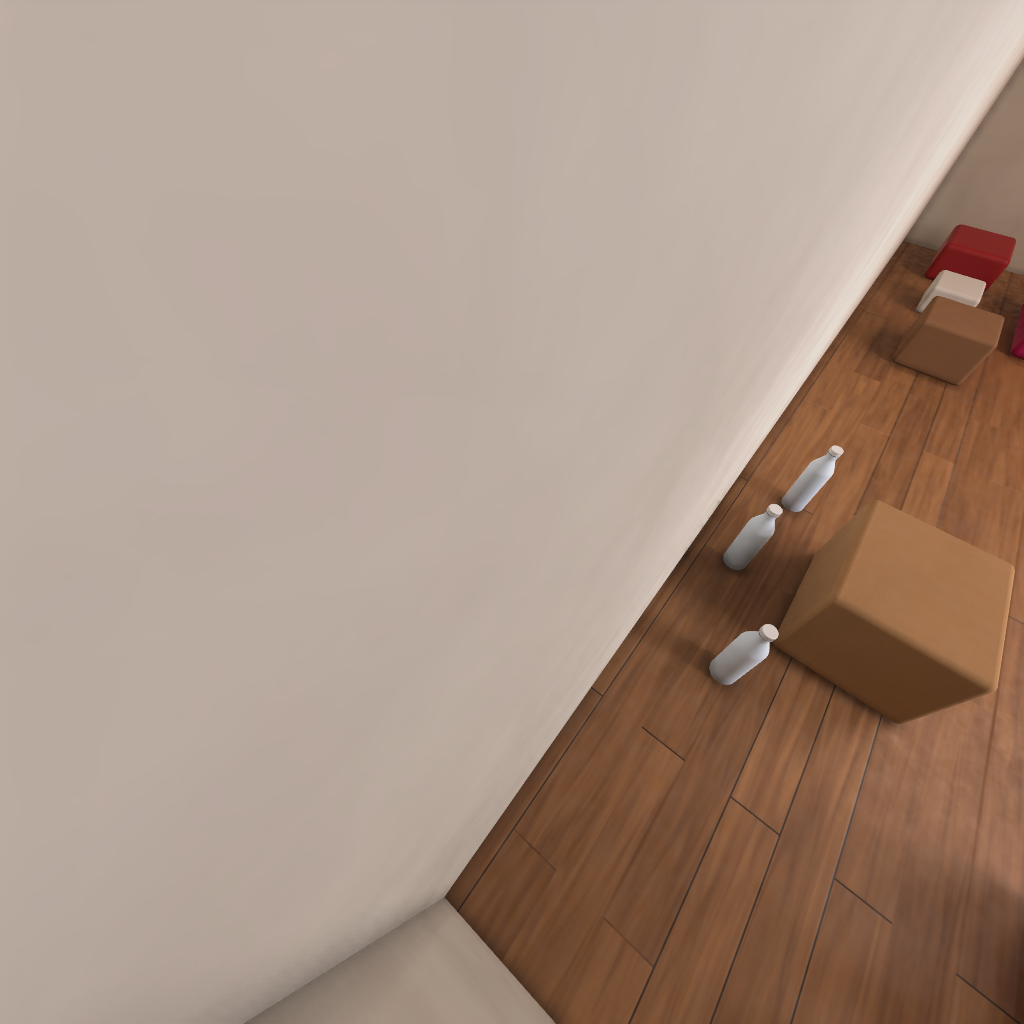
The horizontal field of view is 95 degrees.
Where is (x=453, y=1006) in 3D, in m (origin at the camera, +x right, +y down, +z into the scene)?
(-0.056, 0.473, 0.444)

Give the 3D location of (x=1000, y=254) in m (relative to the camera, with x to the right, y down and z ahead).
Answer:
(2.953, -1.556, 2.809)

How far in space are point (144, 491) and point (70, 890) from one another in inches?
2.55

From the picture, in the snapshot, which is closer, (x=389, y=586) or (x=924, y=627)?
(x=389, y=586)

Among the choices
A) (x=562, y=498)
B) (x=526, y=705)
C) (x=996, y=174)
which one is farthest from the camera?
(x=996, y=174)

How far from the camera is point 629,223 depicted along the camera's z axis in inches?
3.52

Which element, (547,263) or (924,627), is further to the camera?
(924,627)

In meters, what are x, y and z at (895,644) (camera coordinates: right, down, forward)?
(0.954, 0.330, 1.156)

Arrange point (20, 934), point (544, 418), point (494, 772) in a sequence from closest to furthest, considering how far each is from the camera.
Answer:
point (20, 934), point (544, 418), point (494, 772)

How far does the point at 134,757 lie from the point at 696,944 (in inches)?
55.32

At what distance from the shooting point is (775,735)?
1293 millimetres

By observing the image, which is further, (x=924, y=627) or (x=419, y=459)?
(x=924, y=627)

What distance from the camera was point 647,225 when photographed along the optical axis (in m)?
0.10

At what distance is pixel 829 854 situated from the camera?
1.13 m

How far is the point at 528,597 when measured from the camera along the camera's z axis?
18.4 cm

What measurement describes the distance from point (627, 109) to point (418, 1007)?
54.5cm

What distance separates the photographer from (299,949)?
19.5 centimetres

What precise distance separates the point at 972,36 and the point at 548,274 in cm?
53.4

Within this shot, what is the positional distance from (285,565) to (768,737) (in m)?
1.56

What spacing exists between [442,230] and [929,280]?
170.10 inches

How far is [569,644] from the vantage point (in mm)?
377

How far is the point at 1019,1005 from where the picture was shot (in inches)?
38.76

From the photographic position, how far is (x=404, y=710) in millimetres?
138
